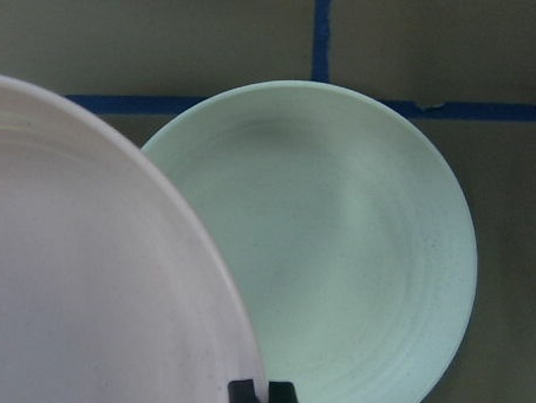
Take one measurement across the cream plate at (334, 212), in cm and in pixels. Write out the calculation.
Real size ~ 17.8 cm
Edges: (255, 83), (425, 393)
Size in the image = sqrt((425 - 255)**2 + (393 - 83)**2) = 354 px
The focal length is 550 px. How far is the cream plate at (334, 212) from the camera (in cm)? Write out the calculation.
Distance from the camera = focal length * real size / size in the image = 550 * 17.8 / 354 = 27.7 cm
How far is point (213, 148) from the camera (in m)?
0.292
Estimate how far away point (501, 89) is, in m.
0.307
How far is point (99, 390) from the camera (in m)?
0.188
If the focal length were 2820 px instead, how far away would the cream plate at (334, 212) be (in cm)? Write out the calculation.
Distance from the camera = focal length * real size / size in the image = 2820 * 17.8 / 354 = 141.8 cm
